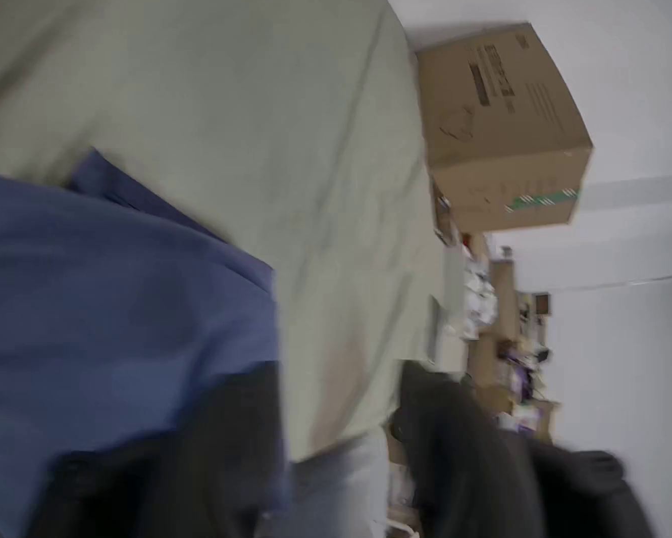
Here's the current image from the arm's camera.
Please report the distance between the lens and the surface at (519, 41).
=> approximately 26.5 inches
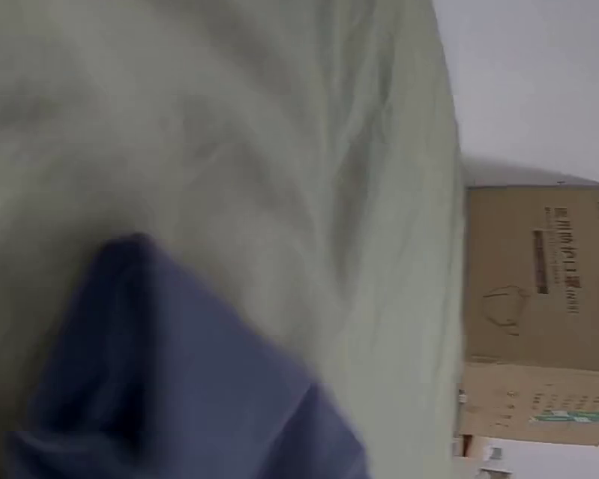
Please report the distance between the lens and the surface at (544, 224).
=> approximately 42.5 inches
